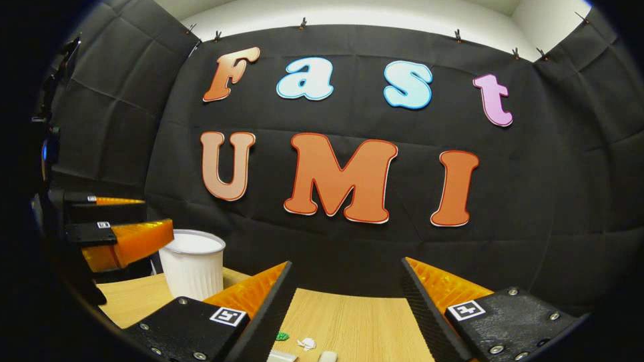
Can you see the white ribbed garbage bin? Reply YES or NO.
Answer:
YES.
